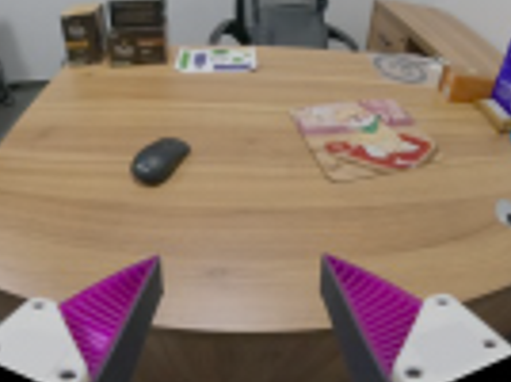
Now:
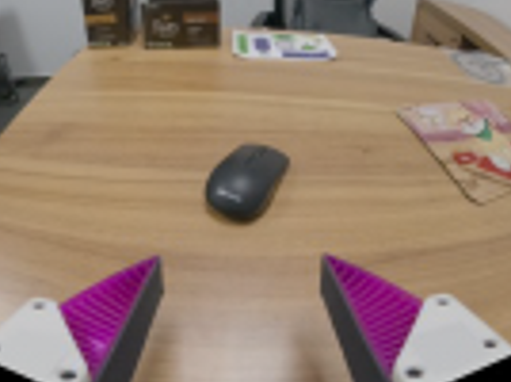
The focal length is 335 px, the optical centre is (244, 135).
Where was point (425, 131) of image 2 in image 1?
[307, 126]
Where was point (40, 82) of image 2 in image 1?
[33, 87]
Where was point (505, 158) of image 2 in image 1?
[381, 148]
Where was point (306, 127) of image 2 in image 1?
[212, 125]
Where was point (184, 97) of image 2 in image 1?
[132, 105]
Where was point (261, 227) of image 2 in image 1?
[162, 189]
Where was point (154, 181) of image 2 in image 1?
[104, 162]
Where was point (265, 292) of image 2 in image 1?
[156, 225]
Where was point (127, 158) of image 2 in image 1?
[89, 148]
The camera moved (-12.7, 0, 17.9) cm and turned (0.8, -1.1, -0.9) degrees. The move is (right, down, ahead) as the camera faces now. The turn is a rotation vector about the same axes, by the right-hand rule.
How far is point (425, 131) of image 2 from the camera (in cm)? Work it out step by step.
Match in image 1: (307, 126)
Lens distortion: too large to triangulate
Estimated depth ~ 42.3 cm
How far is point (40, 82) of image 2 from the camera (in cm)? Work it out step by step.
Match in image 1: (33, 87)
Lens distortion: too large to triangulate
Estimated depth ~ 194.3 cm
